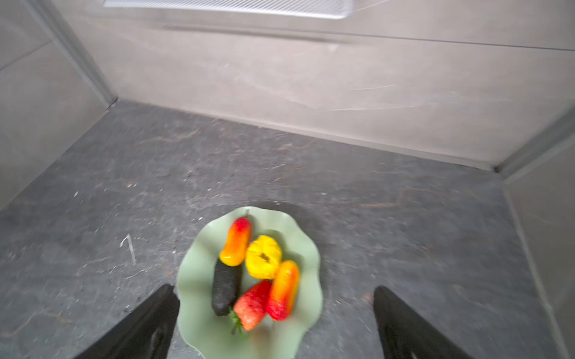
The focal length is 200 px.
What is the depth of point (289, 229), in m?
0.37
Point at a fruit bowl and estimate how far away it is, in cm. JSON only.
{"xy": [272, 342], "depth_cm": 30.0}
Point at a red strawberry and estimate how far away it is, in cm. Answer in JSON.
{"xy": [250, 313], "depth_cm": 30.5}
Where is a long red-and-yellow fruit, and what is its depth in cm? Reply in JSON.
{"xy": [286, 282], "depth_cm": 31.2}
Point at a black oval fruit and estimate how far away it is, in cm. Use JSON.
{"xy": [226, 274], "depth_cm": 33.5}
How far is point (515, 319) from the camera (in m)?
0.33
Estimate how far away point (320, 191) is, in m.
0.47
